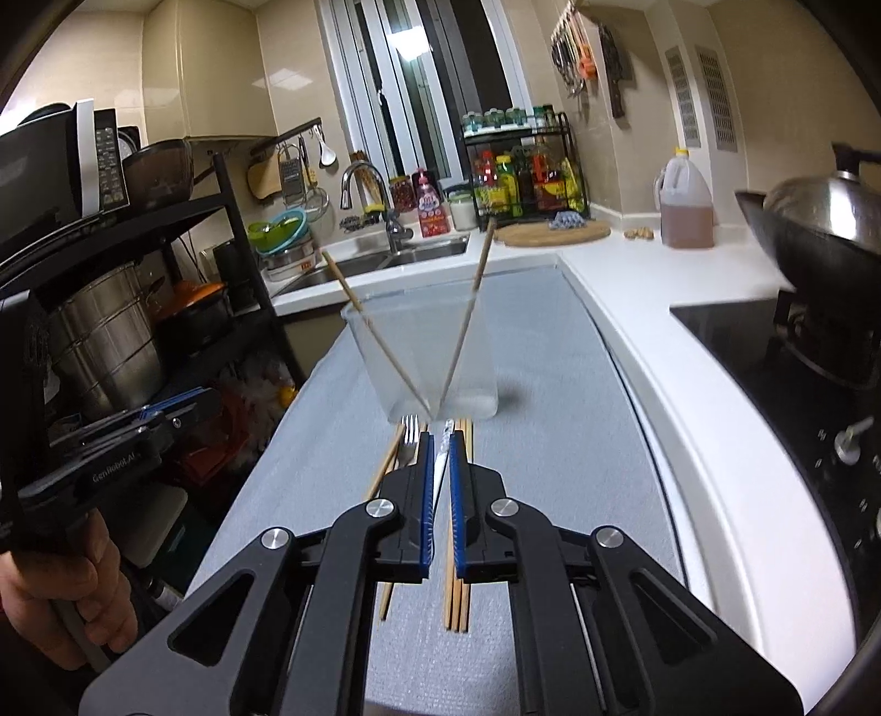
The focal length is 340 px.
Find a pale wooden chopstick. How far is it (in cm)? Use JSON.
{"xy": [384, 346], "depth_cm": 35.7}
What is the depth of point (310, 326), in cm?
94.5
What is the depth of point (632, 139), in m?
0.639
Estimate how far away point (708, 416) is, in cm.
22.6
